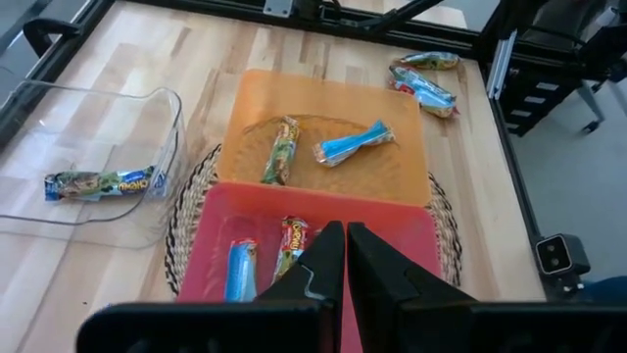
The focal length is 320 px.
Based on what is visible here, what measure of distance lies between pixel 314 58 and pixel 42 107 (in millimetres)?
428

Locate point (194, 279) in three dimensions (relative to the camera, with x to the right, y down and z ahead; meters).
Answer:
(-0.122, 0.100, 0.318)

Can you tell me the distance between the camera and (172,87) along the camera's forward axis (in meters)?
0.50

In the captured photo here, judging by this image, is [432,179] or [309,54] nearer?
[432,179]

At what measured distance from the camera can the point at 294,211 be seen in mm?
378

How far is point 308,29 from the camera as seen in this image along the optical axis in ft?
2.03

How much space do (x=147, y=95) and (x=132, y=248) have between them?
0.806 feet

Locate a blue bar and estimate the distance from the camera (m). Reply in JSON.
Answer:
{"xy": [353, 143], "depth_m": 0.450}

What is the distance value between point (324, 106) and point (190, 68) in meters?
0.24

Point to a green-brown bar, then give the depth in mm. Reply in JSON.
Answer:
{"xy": [281, 150], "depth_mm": 431}

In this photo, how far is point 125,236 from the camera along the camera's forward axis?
37.3 cm

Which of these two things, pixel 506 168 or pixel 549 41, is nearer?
pixel 506 168

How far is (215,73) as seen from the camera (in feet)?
1.74

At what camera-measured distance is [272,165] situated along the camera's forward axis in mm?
421

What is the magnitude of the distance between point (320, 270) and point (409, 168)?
39.8cm

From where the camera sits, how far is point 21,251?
1.150 feet

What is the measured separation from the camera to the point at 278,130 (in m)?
0.46

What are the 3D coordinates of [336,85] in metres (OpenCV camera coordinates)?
(0.029, -0.135, 0.457)

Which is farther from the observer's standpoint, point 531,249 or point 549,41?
point 549,41
